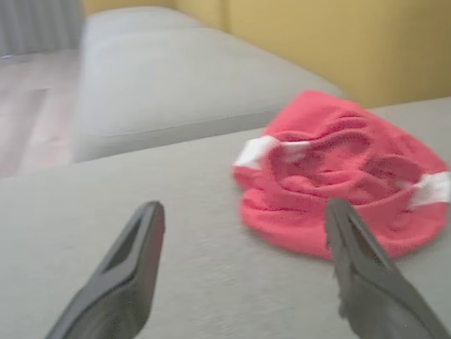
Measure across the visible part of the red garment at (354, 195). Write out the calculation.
Real size ≈ 17.3 cm
Opposite edges: (252, 139), (431, 238)
Size in the image = √((431 − 252)² + (238 − 139)²) = 205 px
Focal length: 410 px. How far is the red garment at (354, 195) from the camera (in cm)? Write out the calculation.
Depth = focal length × real size ÷ size in the image = 410 × 17.3 ÷ 205 = 34.6 cm
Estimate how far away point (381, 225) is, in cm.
32.0
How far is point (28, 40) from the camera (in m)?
3.527
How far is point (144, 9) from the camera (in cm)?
251.6
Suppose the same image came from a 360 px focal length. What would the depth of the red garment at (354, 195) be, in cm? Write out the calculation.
Depth = focal length × real size ÷ size in the image = 360 × 17.3 ÷ 205 = 30.4 cm
